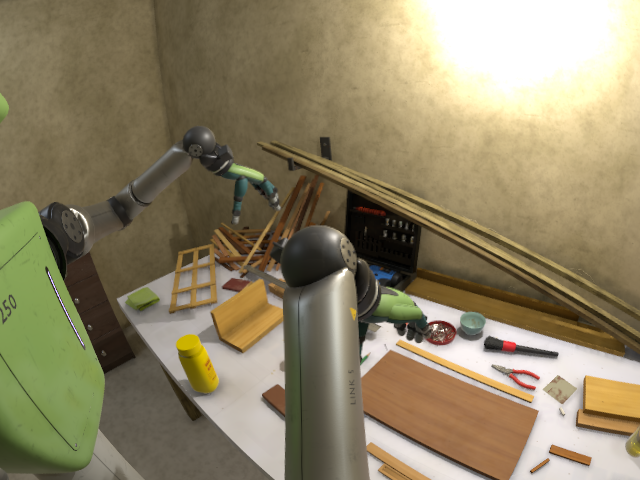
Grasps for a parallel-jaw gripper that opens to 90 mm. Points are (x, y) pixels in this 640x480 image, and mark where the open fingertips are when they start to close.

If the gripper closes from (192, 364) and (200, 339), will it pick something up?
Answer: Yes

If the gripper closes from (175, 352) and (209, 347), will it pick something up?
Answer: Yes

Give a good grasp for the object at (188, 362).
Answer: [[175, 358], [208, 346]]

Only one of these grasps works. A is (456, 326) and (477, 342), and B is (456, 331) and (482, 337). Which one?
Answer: B

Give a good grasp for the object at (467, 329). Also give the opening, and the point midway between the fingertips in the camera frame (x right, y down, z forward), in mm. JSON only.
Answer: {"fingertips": [[455, 331], [484, 337]], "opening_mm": 83, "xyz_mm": [407, 257, 817]}

